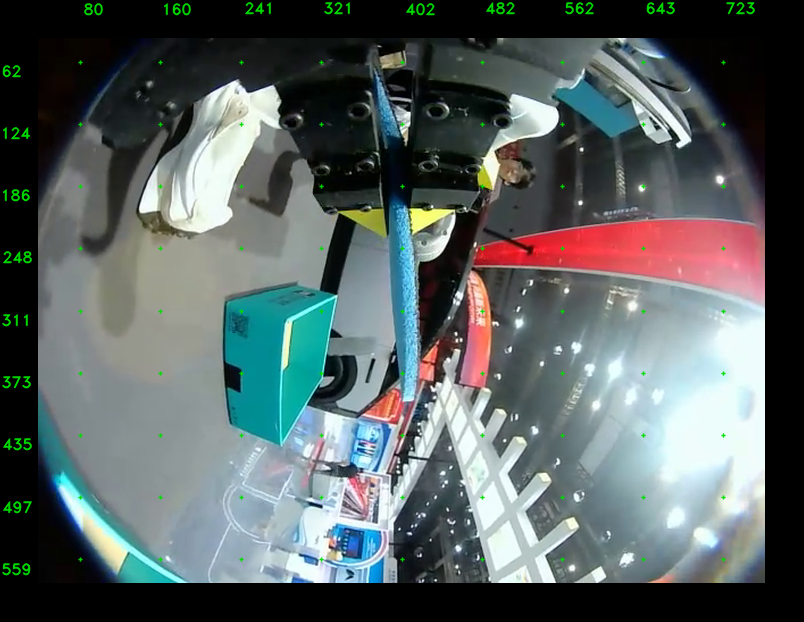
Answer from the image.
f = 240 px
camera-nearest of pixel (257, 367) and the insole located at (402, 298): the insole located at (402, 298)
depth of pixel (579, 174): 416 centimeters
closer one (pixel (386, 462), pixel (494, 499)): pixel (494, 499)
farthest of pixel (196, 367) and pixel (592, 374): pixel (592, 374)
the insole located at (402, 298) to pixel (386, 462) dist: 847 centimeters
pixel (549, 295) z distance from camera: 532 centimeters
